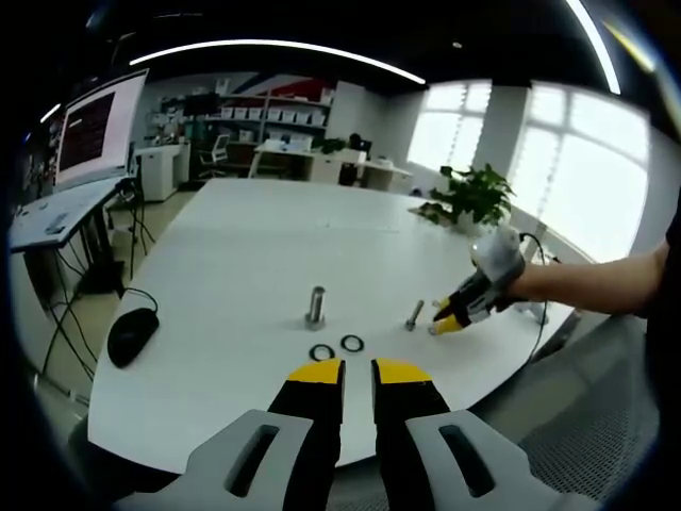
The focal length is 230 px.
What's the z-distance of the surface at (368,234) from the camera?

I'd estimate 691 millimetres.

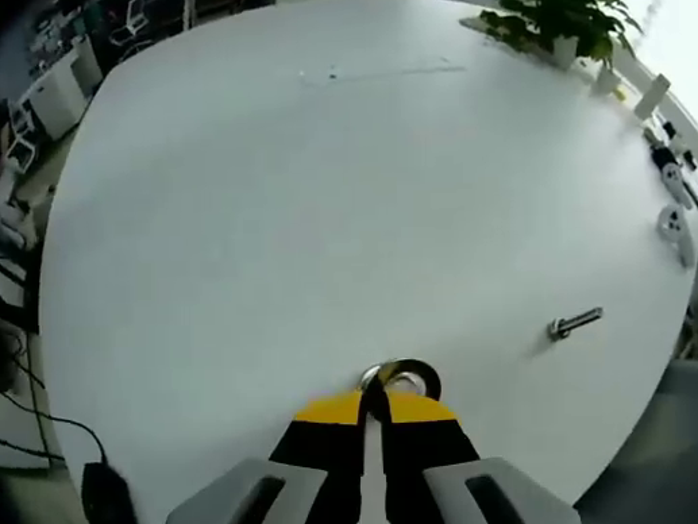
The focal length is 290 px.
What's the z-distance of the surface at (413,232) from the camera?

I'd estimate 239 millimetres.

